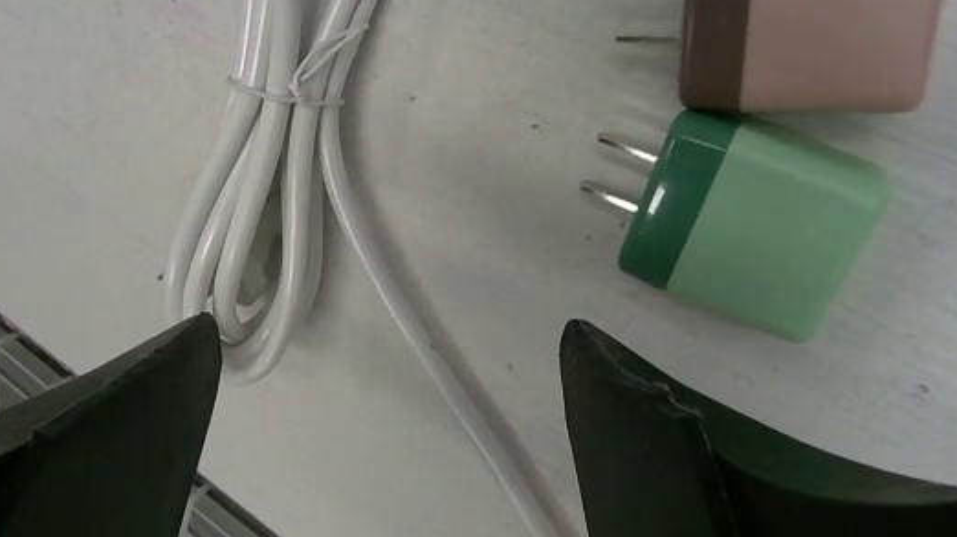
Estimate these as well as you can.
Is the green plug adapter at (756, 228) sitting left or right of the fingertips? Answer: right
